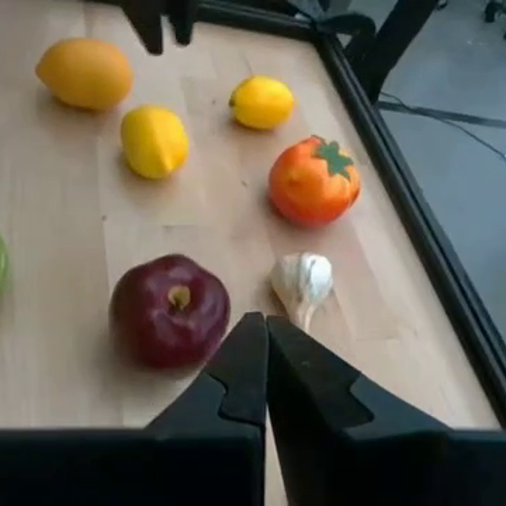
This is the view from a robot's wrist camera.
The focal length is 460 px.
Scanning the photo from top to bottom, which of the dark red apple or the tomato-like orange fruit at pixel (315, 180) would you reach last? The dark red apple
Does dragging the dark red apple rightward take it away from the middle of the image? No
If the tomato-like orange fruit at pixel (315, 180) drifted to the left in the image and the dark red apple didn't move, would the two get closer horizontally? Yes
